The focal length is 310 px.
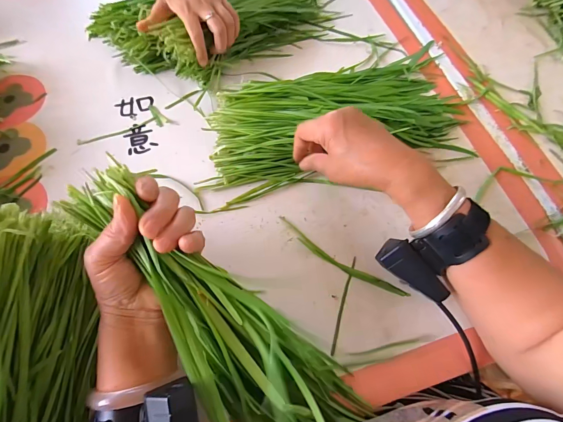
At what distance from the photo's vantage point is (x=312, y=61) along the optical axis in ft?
1.609

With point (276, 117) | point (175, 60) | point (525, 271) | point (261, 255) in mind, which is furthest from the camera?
point (175, 60)

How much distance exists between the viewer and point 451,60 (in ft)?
1.604

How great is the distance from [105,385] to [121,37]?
45.8 centimetres

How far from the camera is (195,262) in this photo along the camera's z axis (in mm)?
248

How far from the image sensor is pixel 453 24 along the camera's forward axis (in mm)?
537

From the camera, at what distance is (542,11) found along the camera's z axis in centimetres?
55.1

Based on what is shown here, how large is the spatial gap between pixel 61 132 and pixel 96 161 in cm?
7.3

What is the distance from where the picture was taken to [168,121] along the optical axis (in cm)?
42.5

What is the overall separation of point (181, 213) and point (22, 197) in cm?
25.9

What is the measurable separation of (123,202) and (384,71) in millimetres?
419

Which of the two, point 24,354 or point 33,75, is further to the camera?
point 33,75

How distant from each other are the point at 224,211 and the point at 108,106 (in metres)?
0.239

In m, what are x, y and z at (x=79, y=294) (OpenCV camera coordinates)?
(-0.183, 0.076, 0.279)

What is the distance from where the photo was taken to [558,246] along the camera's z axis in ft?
1.187

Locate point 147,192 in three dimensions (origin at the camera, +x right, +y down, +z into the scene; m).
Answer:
(-0.102, -0.014, 0.235)

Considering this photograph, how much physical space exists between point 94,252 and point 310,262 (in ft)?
0.683

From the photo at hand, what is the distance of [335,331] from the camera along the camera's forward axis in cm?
31.6

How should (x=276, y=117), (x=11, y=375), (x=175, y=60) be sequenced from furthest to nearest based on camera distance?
1. (x=175, y=60)
2. (x=276, y=117)
3. (x=11, y=375)

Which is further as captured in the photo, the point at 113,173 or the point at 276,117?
the point at 276,117

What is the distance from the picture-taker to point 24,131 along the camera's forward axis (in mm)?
412

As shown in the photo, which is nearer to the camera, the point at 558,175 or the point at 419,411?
the point at 419,411

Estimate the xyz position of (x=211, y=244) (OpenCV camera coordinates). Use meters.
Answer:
(-0.079, 0.038, 0.347)
